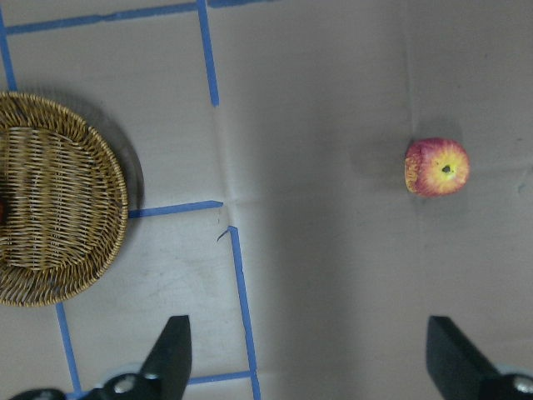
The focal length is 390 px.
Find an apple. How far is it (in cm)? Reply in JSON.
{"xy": [437, 164], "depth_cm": 42.0}
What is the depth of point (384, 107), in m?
0.47
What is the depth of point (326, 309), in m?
0.51
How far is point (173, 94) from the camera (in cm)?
46.2
